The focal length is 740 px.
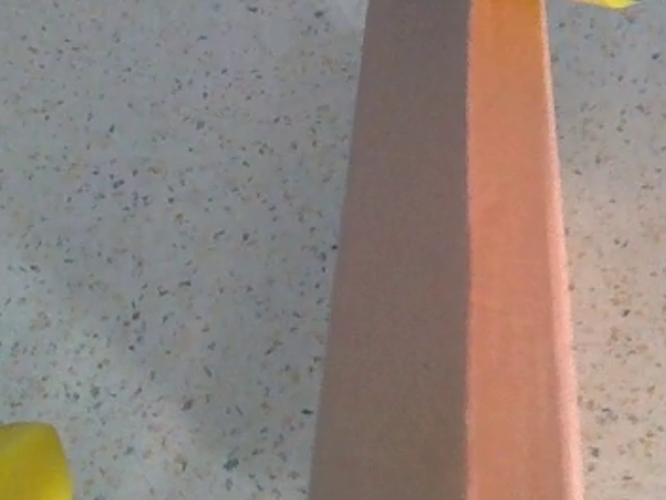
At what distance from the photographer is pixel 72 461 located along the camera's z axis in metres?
0.265

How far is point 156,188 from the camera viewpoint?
0.304 metres

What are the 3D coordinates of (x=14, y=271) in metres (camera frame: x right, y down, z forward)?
(-0.123, 0.008, 0.302)

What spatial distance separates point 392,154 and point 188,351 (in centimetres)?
13.6

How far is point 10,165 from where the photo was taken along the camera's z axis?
0.324 meters

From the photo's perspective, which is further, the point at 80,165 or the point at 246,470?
the point at 80,165

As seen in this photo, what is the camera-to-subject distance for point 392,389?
142 mm

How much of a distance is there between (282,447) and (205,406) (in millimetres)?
32

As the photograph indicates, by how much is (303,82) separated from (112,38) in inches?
3.85

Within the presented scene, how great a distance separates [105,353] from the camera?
0.279 meters

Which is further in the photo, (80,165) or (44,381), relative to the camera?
(80,165)

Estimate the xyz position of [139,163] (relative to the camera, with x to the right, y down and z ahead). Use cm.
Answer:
(-7.8, -3.6, 31.1)

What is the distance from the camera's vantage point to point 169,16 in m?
0.342

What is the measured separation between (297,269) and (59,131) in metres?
0.129

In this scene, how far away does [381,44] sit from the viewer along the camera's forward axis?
187 mm

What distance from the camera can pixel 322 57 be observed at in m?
0.314

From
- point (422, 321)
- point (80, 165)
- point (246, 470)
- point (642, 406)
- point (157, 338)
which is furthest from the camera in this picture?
point (80, 165)

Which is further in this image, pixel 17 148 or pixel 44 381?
pixel 17 148

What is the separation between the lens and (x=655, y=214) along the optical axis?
0.830ft

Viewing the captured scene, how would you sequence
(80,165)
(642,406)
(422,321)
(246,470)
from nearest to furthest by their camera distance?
(422,321)
(642,406)
(246,470)
(80,165)

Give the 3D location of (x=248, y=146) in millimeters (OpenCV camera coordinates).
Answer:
(-33, -42, 303)

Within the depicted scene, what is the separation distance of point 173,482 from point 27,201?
13.4 centimetres

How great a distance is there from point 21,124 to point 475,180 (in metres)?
0.253
